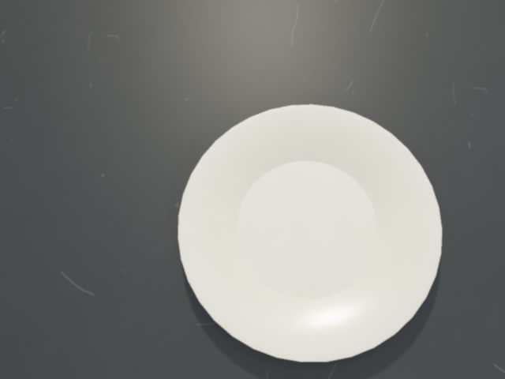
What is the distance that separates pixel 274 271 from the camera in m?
0.27

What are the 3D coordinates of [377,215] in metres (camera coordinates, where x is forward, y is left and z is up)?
(0.270, -0.074, -0.015)

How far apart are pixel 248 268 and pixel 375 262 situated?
73 mm

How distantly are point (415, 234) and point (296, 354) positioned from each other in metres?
0.09

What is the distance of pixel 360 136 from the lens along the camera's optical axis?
276 millimetres

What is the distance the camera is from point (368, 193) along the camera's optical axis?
275 mm

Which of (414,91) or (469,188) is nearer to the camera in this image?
(469,188)

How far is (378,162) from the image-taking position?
273 millimetres

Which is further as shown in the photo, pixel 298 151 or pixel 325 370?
pixel 298 151

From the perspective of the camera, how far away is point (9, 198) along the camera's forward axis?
0.964 ft

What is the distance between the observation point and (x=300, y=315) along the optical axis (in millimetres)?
252

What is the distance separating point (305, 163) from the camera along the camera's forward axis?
28.3cm

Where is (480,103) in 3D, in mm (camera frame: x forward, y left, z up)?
(292, -146, 55)

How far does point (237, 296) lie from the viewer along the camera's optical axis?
255mm

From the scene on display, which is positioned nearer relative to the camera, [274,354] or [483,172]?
[274,354]

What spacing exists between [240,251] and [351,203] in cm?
7.3

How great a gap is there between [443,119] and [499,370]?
150 millimetres

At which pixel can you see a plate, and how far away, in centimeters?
[309,233], 27.0 centimeters
